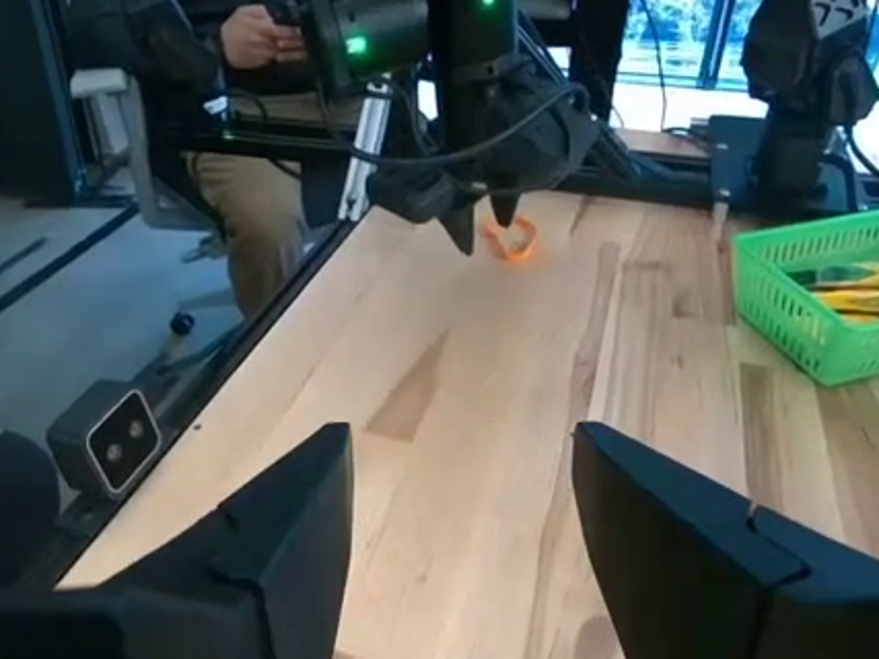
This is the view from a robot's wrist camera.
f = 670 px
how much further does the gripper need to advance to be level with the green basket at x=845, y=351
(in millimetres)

268

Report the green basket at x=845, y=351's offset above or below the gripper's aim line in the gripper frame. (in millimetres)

down: 93

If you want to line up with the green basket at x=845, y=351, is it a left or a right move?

right

